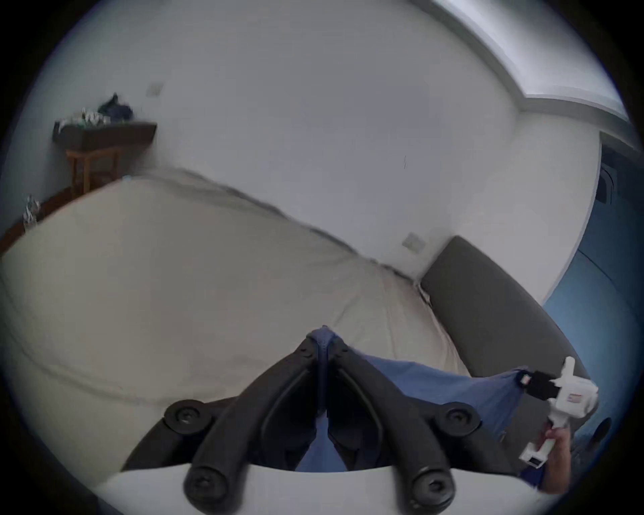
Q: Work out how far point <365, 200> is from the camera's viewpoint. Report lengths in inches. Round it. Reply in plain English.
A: From where the picture was taken, point <365, 200> is about 44 in away.
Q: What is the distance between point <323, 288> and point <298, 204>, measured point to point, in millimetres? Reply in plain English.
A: The distance from point <323, 288> to point <298, 204> is 596 mm.
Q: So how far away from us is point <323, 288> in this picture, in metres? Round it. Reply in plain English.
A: The depth of point <323, 288> is 0.74 m.
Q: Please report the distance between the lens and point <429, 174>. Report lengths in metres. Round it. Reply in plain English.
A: From where the picture was taken, point <429, 174> is about 1.02 m away.
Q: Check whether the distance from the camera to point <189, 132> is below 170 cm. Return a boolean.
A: true
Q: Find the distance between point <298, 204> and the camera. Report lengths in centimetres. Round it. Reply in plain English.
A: The camera sees point <298, 204> at a depth of 111 cm.
